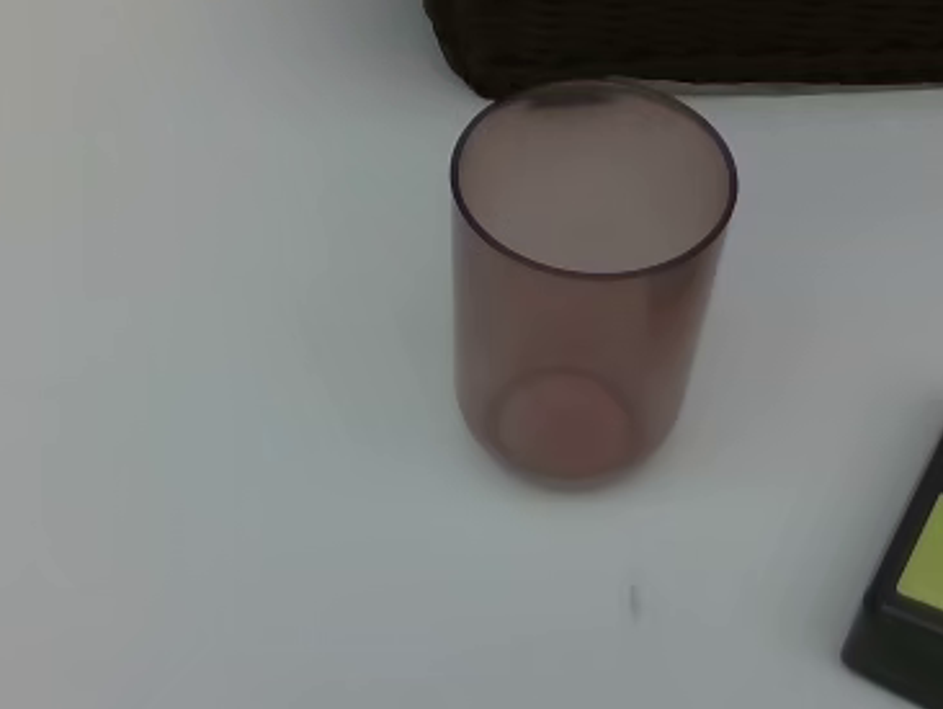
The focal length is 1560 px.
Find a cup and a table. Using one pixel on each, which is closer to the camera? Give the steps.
Cup: at (593, 279), depth ~ 36.5 cm
Table: at (68, 444), depth ~ 46.2 cm
Comparison: 36.5 < 46.2
Answer: cup
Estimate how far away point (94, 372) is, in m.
0.480
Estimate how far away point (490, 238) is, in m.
0.374
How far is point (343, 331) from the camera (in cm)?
48.9
